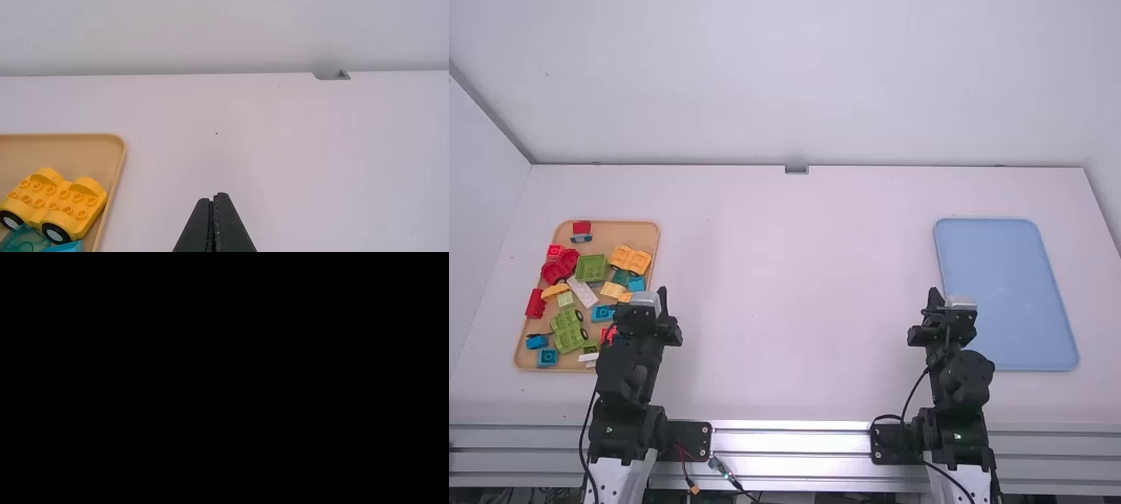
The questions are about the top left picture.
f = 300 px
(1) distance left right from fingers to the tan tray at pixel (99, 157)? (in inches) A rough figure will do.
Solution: 6 in to the left
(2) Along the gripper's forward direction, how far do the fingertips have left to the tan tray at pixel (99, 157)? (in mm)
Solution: 236 mm
